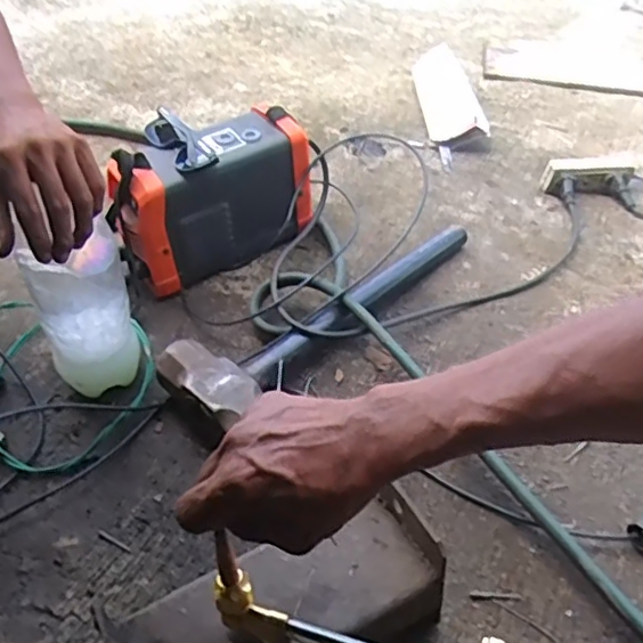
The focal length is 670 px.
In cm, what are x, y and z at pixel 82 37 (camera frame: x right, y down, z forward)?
(-48.4, -57.7, 135.4)

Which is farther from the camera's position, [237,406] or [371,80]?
[371,80]

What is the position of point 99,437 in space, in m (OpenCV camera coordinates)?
(-0.234, 0.122, 0.703)

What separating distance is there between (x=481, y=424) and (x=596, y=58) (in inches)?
52.49

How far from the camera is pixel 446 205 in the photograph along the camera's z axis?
38.19 inches

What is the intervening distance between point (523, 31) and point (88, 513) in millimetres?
1475

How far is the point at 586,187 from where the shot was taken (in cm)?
100.5

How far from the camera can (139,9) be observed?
147.4 cm

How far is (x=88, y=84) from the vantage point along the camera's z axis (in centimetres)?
121.0

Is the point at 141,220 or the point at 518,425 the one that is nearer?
the point at 518,425

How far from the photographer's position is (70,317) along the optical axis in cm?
64.2

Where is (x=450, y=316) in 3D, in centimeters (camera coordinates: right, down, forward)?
(15.8, -0.6, 81.5)

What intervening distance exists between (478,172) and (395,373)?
0.439m

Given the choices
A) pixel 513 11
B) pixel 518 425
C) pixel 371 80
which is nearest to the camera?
pixel 518 425

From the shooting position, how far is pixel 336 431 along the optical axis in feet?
1.248

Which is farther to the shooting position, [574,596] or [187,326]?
[187,326]

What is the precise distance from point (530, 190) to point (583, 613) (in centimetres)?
64.0

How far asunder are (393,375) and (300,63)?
32.41 inches

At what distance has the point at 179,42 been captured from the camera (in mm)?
1377

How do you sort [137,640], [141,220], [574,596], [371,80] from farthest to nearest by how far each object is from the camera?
[371,80] > [141,220] > [574,596] > [137,640]

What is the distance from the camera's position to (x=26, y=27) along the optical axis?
1.374 metres

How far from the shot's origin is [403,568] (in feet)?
1.663

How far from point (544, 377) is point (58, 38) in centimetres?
132.5
